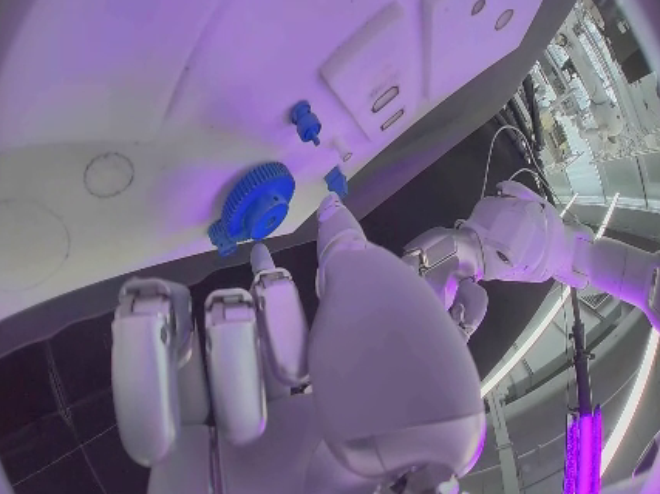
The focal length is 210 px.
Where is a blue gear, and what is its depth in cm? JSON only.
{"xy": [255, 206], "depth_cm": 13.8}
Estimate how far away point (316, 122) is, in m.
0.11
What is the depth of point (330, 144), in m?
0.17
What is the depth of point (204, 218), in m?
0.14
